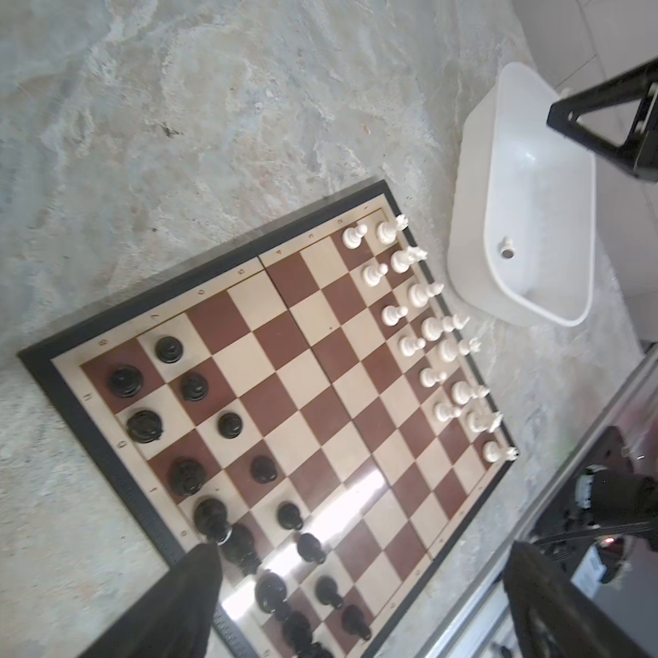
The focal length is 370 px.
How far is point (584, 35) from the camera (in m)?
0.52
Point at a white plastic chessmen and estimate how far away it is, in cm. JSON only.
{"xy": [387, 231], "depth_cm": 31.9}
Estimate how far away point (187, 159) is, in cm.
26.8
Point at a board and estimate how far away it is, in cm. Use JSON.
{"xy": [387, 476], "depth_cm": 29.9}
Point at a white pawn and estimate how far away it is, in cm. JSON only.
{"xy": [354, 234], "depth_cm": 30.1}
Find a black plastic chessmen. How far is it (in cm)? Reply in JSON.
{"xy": [146, 423], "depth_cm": 21.5}
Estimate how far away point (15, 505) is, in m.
0.20
